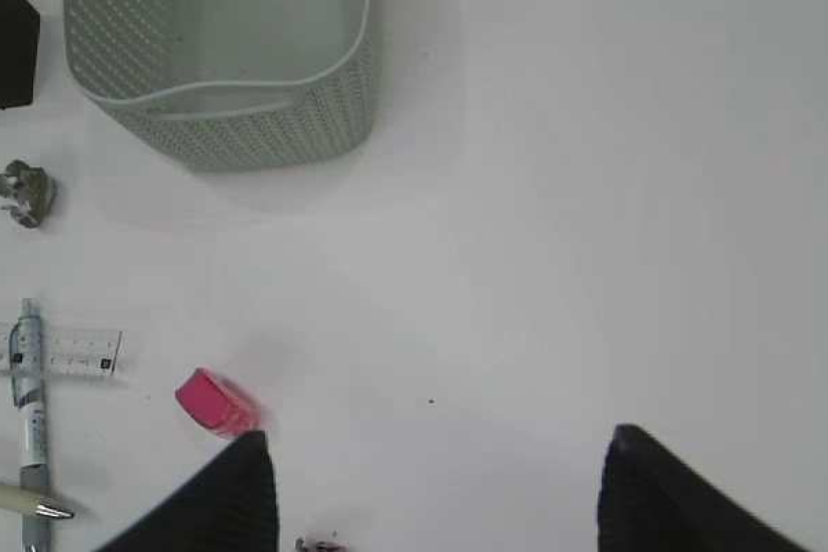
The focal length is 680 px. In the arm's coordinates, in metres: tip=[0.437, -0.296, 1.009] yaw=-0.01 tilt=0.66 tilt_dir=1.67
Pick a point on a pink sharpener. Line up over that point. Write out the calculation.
Pink sharpener: pixel (217, 405)
Spot straight below the gripper: (463, 459)
Offset right in the picture ≈ -0.117 m
Offset up in the picture ≈ 0.027 m
Picture right, in the arm's axes = (cos(yaw), sin(yaw)) = (cos(-0.01), sin(-0.01)) = (1.000, -0.010)
Picture up, in the arm's axes = (-sin(yaw), cos(yaw)) = (0.010, 1.000)
Move = offset right × picture right + offset up × picture up = -0.117 × (1.000, -0.010) + 0.027 × (0.010, 1.000) = (-0.117, 0.028) m
Goal = tip + move = (0.437, -0.296) + (-0.117, 0.028) = (0.320, -0.268) m
Length of the move = √((-0.117)² + 0.028²) = 0.120 m
Lined up before the move (within 0.02 m)? 0.120 ≥ 0.02, so no
